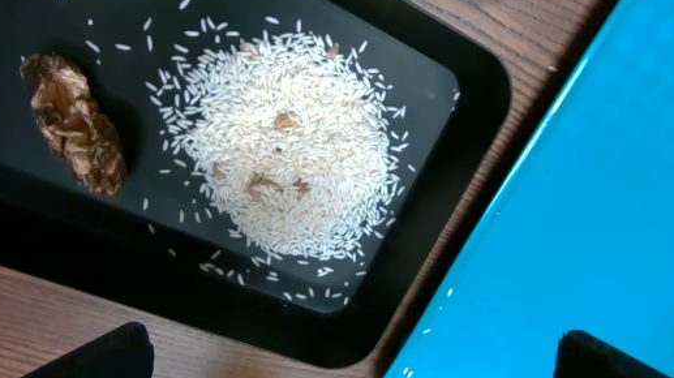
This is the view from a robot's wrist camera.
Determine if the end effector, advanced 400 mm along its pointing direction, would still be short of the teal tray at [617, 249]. No.
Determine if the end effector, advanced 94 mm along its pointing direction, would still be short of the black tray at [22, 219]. Yes.
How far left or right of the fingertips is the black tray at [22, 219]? 6.8 in to the left.
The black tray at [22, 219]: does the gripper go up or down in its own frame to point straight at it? Down.
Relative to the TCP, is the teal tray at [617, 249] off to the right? Yes.
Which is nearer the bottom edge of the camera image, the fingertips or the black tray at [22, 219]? The fingertips.
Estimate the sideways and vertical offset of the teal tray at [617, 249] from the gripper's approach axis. 7.0 in to the right / 3.4 in down.
